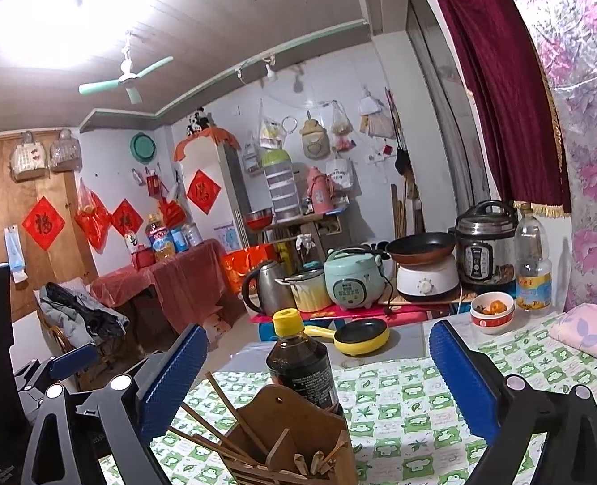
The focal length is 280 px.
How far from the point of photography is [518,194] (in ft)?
2.422

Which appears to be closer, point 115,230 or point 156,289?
point 156,289

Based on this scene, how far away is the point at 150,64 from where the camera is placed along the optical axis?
1.569 m

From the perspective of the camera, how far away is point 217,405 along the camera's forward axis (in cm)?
54.7

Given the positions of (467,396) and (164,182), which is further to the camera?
(164,182)

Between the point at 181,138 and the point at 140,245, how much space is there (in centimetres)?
179.9

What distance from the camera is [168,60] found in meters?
1.096

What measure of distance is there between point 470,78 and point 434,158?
125.6 centimetres

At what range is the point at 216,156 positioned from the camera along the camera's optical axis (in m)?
2.409

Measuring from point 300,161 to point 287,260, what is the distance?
929 mm

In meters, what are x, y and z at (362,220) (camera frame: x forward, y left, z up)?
(2.474, -0.586, 0.201)

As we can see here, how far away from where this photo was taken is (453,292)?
80.4cm

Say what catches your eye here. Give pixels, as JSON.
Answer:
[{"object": "holder", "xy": [292, 462]}]

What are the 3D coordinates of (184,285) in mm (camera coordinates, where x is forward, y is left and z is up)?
(1815, 808, -296)

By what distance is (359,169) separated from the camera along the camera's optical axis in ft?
7.753

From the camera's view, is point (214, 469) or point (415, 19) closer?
point (214, 469)

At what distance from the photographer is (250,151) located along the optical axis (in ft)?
8.625

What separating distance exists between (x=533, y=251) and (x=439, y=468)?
1.895 ft
